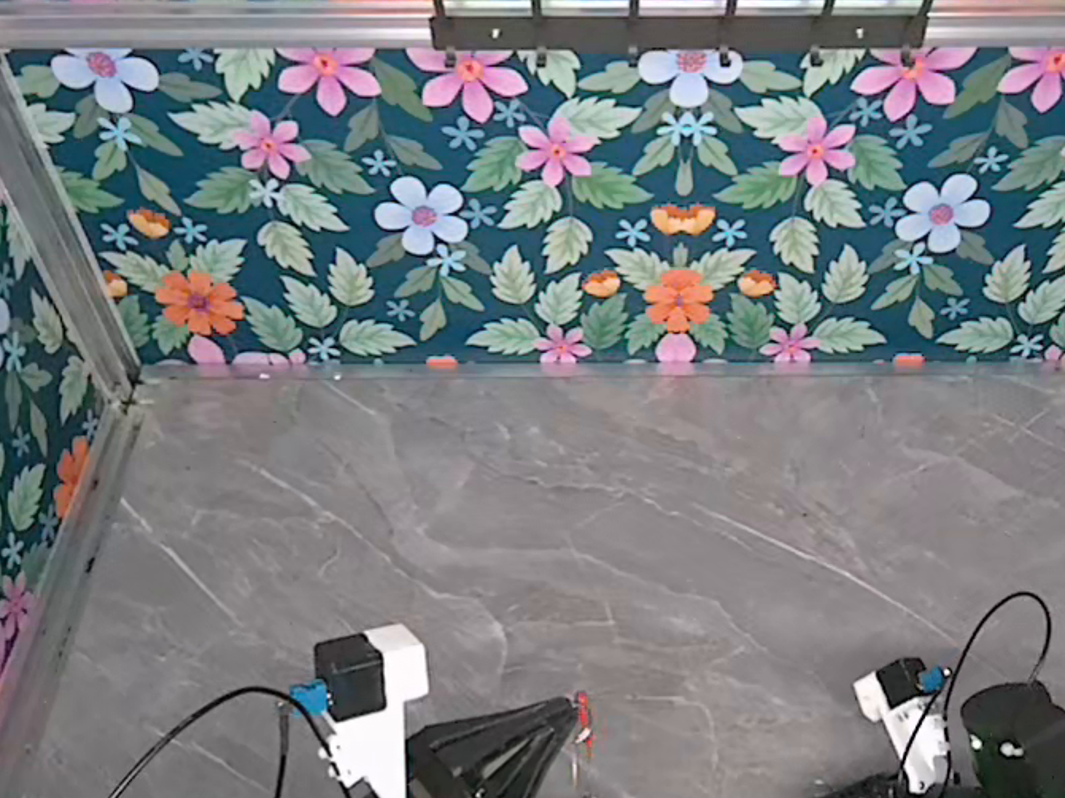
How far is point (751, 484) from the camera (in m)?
1.147
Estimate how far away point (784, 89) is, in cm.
102.3
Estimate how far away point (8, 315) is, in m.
1.077
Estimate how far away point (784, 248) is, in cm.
115.1
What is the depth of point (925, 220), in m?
1.128
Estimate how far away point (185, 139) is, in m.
1.050
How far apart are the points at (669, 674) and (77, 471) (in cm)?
65.9
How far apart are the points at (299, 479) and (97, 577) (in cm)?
20.4
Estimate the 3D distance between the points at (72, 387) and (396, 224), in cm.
38.7
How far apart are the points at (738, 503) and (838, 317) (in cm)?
24.7
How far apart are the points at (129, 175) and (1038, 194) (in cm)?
85.4
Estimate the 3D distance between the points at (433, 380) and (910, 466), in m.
0.501
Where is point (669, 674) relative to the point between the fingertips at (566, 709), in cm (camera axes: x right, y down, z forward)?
7.3, 4.4, 37.5
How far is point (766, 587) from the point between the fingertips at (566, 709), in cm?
47.4
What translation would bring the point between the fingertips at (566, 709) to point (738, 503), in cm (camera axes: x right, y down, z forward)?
14.4, -10.1, 49.6
